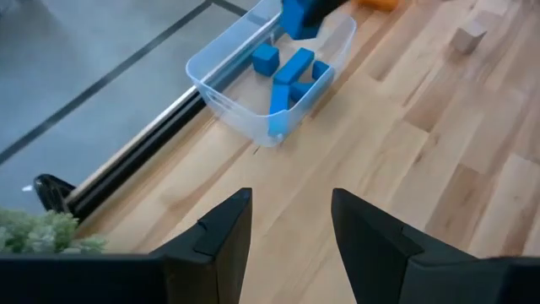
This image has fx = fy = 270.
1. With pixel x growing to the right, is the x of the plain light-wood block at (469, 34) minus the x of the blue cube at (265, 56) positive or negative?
positive
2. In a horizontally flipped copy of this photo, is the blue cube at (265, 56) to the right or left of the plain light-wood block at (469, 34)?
right
